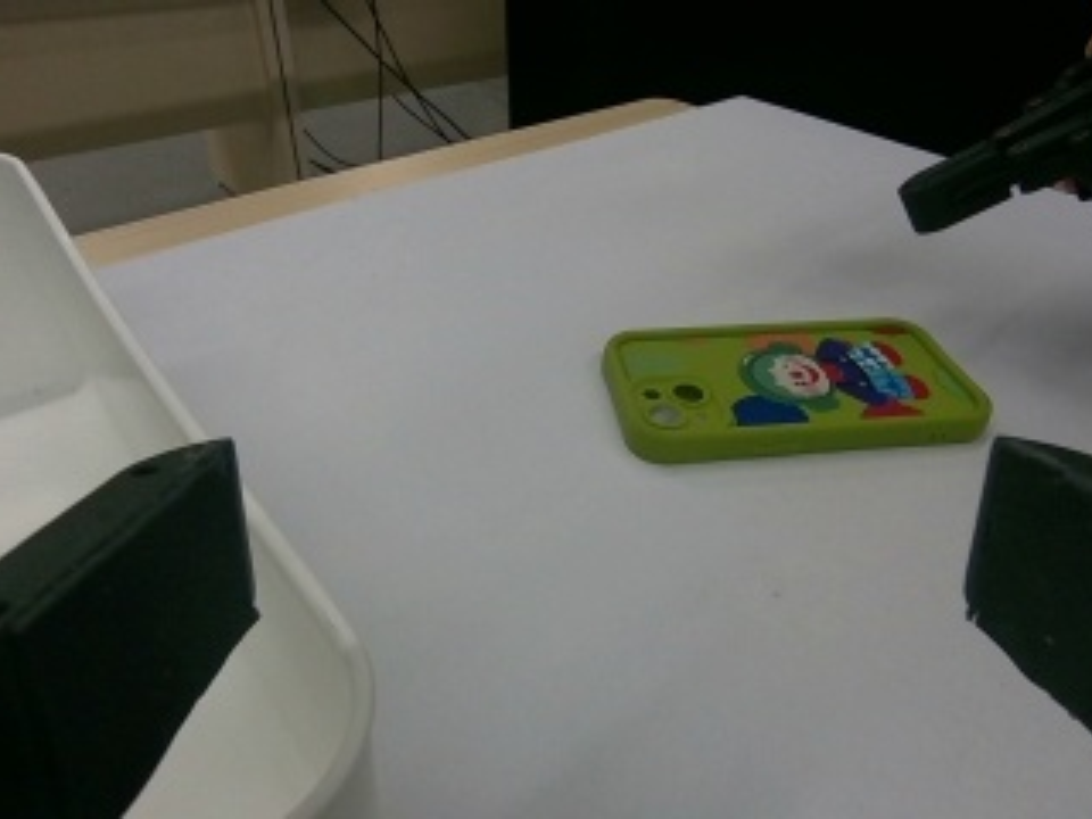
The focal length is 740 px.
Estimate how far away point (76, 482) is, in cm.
26.1
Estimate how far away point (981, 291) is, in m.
0.411
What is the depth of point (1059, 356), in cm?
36.3
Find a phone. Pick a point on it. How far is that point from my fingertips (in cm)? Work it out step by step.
Where the fingertips would meet: pixel (608, 460), depth ≈ 11.4 cm
Phone: pixel (738, 390), depth ≈ 30.5 cm
Ahead = object depth - fingertip depth = 30.5 - 11.4 = 19.1 cm
Right of the fingertips ≈ 7.0 cm
Down from the fingertips ≈ -1.6 cm
Straight-line distance = √(ahead² + right² + down²) = √(19.1² + 7.0² + (-1.6)²) = 20.4 cm
